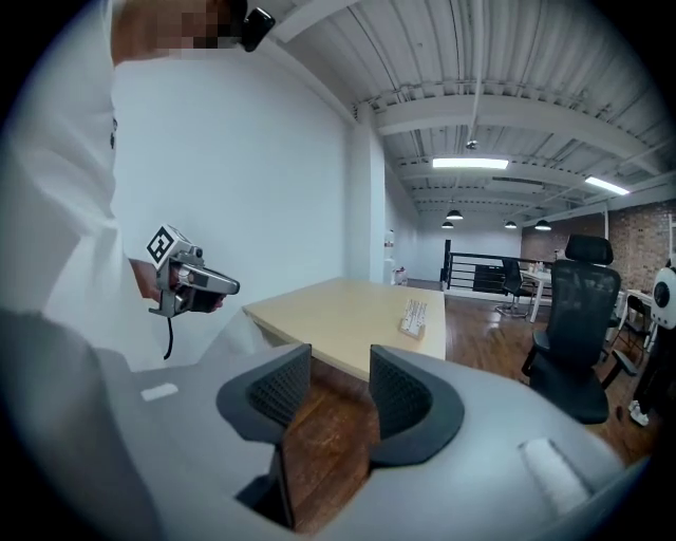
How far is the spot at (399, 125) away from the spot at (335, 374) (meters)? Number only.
2.90
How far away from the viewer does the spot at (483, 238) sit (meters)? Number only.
3.88
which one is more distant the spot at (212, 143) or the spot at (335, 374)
spot at (335, 374)
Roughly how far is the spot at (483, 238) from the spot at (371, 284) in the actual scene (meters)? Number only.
4.96
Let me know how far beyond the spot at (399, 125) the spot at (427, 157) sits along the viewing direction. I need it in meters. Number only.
1.22
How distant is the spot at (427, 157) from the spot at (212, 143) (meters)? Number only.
3.80
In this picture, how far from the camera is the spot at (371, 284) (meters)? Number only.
1.38
